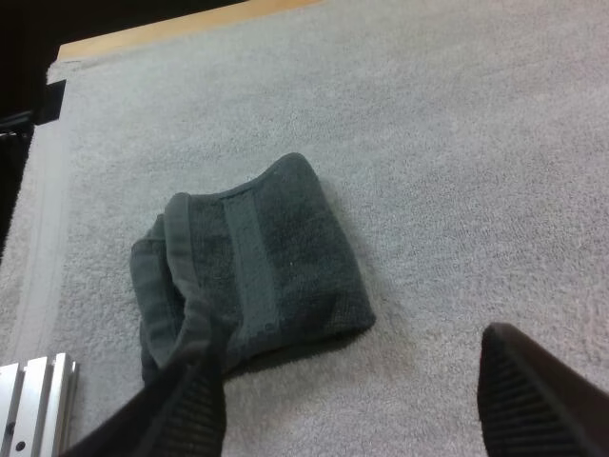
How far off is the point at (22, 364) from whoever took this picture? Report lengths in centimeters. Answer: 38.5
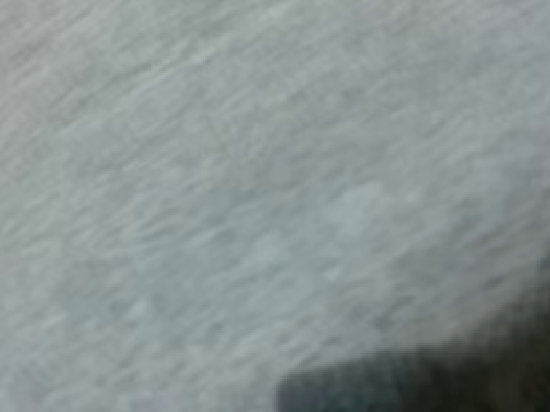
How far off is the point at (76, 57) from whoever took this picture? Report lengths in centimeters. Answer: 24.0
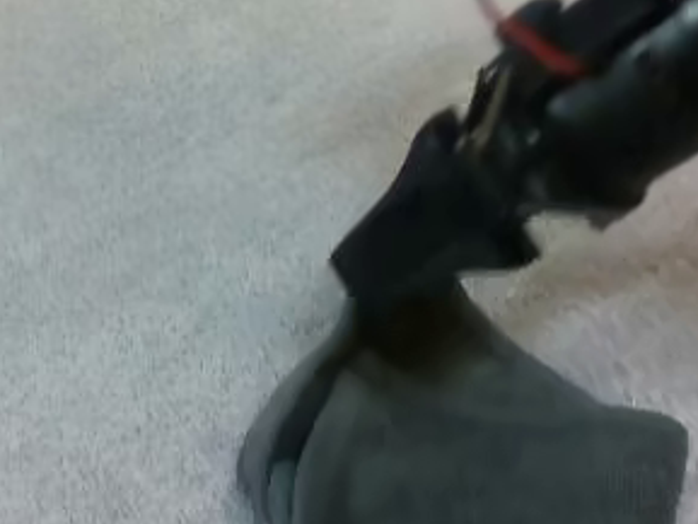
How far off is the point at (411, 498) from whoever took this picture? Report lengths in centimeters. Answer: 49.2
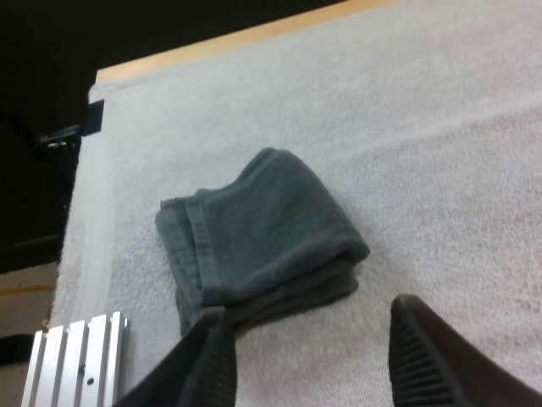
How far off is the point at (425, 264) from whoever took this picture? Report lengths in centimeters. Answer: 41.7
